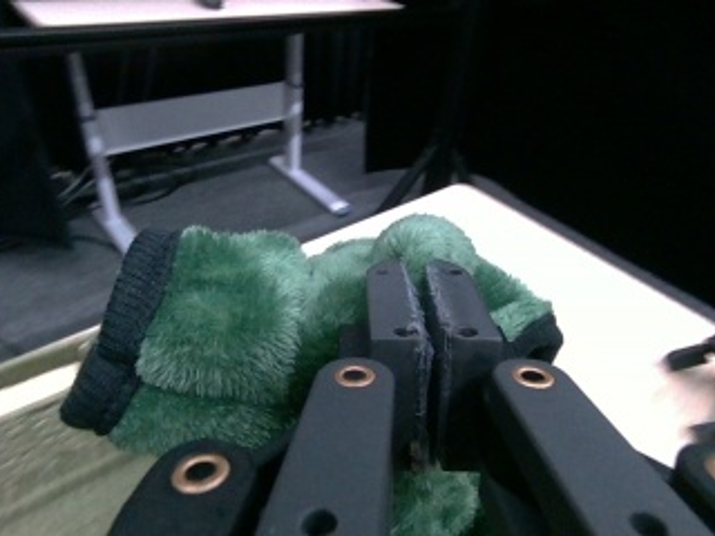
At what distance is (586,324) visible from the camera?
56.9 centimetres

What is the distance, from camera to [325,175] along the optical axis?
2171 mm

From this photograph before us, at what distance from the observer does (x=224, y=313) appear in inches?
4.60

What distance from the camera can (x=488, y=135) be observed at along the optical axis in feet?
5.796

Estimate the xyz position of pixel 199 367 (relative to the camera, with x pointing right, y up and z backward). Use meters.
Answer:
(-0.036, -0.023, -0.111)

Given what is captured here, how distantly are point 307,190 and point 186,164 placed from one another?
564 millimetres

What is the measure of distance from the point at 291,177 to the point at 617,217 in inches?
49.79

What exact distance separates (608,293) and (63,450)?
0.615 m

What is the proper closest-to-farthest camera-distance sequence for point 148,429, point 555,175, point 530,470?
1. point 530,470
2. point 148,429
3. point 555,175

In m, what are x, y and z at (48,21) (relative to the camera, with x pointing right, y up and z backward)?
(-0.647, 0.517, -1.026)

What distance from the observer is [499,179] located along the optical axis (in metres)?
1.796

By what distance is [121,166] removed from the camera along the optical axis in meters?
2.034

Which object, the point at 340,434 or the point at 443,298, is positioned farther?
the point at 443,298

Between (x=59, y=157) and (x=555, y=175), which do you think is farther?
(x=59, y=157)

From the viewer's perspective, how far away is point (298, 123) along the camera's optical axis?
6.464 ft

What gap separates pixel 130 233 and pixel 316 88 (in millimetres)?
1243

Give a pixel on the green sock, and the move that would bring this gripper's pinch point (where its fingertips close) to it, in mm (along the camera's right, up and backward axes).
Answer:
(235, 324), offset (-41, -6, -2)

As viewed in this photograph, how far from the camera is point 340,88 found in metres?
2.516
